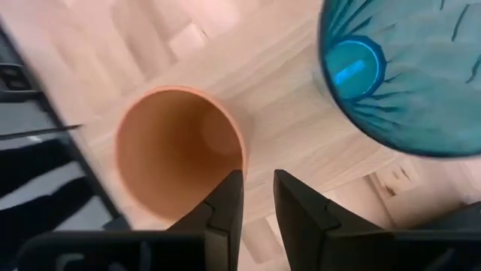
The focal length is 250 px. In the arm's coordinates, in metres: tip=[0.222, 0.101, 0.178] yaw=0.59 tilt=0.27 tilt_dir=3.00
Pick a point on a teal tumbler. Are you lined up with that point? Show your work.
Teal tumbler: pixel (400, 46)
Spot straight below the gripper: (279, 130)
Error right in the picture ~ 0.107 m
Error up in the picture ~ 0.081 m
Picture right, in the arm's axes = (cos(yaw), sin(yaw)) = (cos(0.59), sin(0.59)) = (0.831, 0.556)
Picture up, in the arm's axes = (-sin(yaw), cos(yaw)) = (-0.556, 0.831)
Move = error right * picture right + error up * picture up = 0.107 * (0.831, 0.556) + 0.081 * (-0.556, 0.831) = (0.044, 0.127) m
Target = tip + move = (0.222, 0.101) + (0.044, 0.127) = (0.266, 0.228) m
Distance to move = sqrt(0.044**2 + 0.127**2) = 0.134 m
Lined up (within 0.02 m)? 0.134 >= 0.02, so no
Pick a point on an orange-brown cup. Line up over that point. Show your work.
Orange-brown cup: pixel (181, 150)
Spot straight below the gripper: (279, 130)
Error right in the picture ~ -0.085 m
Error up in the picture ~ -0.014 m
Picture right, in the arm's axes = (cos(yaw), sin(yaw)) = (cos(0.59), sin(0.59)) = (0.831, 0.556)
Picture up, in the arm's axes = (-sin(yaw), cos(yaw)) = (-0.556, 0.831)
Move = error right * picture right + error up * picture up = -0.085 * (0.831, 0.556) + (-0.014) * (-0.556, 0.831) = (-0.063, -0.059) m
Target = tip + move = (0.222, 0.101) + (-0.063, -0.059) = (0.159, 0.042) m
Distance to move = sqrt((-0.063)**2 + (-0.059)**2) = 0.086 m
Lined up already (within 0.02 m)? 0.086 >= 0.02, so no
